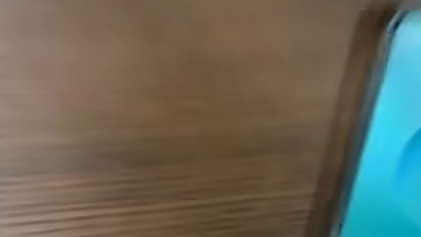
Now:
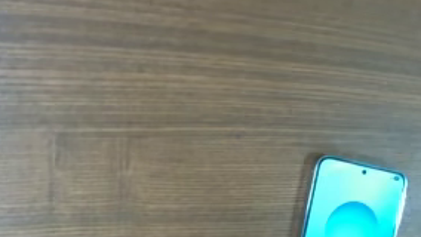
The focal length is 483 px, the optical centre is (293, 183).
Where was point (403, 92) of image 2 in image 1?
out of view
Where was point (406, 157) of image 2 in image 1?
out of view
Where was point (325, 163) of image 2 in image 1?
[404, 32]
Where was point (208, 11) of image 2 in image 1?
out of view
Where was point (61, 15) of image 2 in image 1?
out of view
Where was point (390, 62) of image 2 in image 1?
out of view
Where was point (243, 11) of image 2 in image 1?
out of view
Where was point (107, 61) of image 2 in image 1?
out of view
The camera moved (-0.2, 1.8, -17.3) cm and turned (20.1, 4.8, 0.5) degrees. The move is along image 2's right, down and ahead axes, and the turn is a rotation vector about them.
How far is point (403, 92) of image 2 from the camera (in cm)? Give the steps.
In image 1: out of view, so can't triangulate
Estimated depth ≈ 34.1 cm
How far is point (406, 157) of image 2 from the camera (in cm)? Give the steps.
In image 1: out of view, so can't triangulate
Estimated depth ≈ 34.7 cm
